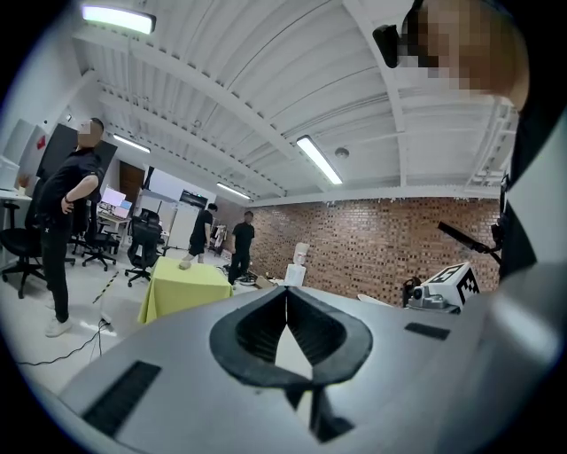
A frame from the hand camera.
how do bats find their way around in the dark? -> most bats use echolocation, making high-pitched sounds and listening for the echoes.
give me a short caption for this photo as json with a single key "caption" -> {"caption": "gripper's view of a busy workspace with a brick wall"}
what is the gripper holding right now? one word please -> nothing
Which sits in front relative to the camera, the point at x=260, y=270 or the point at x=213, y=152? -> The point at x=213, y=152.
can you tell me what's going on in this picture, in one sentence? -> it's a fisheye view past a gripper into a bright workspace with a brick wall, office chairs, a table with a yellow-green cloth and a few people in dark clothes standing around.
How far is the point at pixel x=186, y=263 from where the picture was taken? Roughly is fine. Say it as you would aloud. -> One hundred five centimetres.
